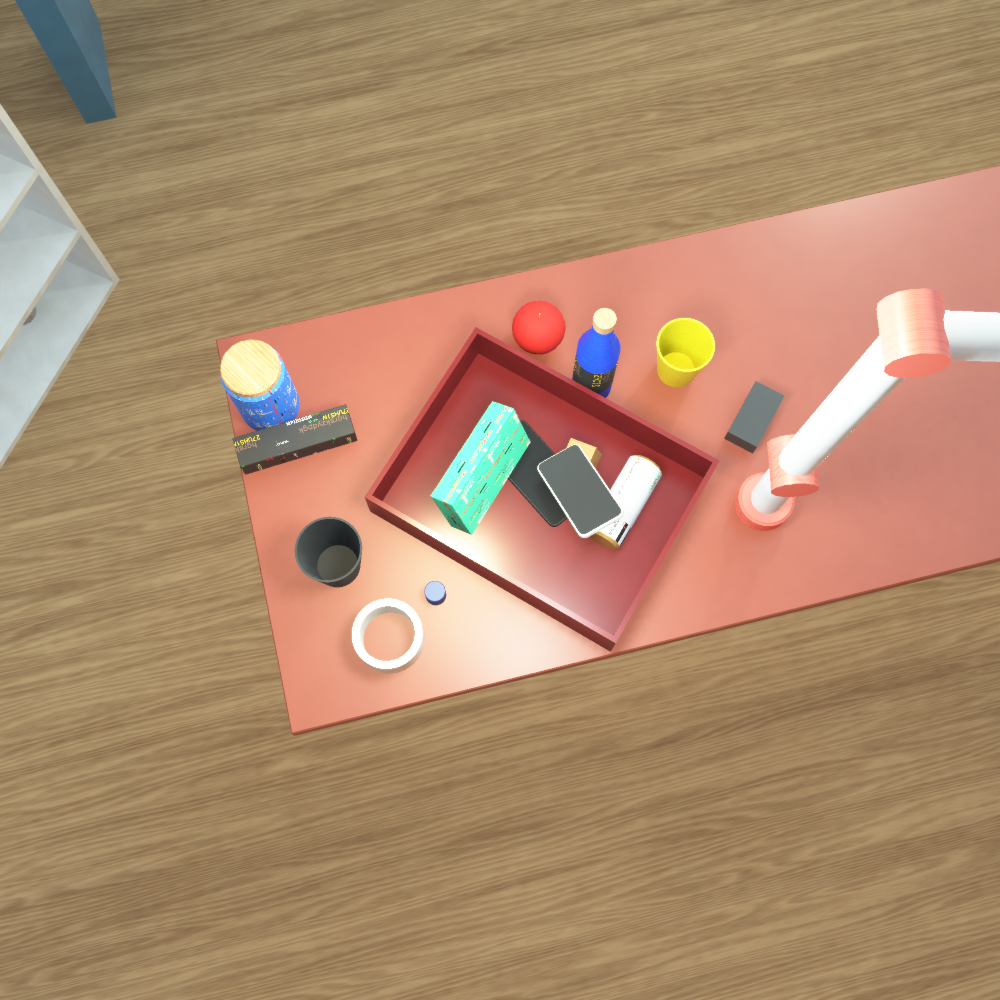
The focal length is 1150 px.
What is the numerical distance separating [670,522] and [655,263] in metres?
0.417

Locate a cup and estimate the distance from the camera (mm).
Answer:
(329, 551), 1653 mm

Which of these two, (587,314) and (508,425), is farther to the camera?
(587,314)

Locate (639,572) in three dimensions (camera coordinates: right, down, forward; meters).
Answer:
(0.199, 0.104, 1.646)

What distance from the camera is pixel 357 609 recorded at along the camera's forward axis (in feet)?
5.358

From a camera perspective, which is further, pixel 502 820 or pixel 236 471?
pixel 236 471

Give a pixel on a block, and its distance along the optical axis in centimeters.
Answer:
[754, 417], 168.3 centimeters

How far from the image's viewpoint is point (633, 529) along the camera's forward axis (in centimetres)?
166.3

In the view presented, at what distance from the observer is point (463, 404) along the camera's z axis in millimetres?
1717

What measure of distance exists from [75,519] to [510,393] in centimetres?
134.1

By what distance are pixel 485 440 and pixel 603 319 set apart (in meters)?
0.235

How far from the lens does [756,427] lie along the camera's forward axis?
1679mm

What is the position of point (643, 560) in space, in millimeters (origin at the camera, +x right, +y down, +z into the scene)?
(206, 87, 1651)

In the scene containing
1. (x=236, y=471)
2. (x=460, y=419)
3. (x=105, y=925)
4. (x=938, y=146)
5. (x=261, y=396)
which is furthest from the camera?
(x=938, y=146)

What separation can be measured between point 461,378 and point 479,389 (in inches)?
1.25

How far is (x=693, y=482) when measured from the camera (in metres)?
1.683

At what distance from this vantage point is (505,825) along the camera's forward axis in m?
2.429

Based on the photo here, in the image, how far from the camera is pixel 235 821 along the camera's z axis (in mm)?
2431

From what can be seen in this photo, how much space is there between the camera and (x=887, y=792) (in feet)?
8.035
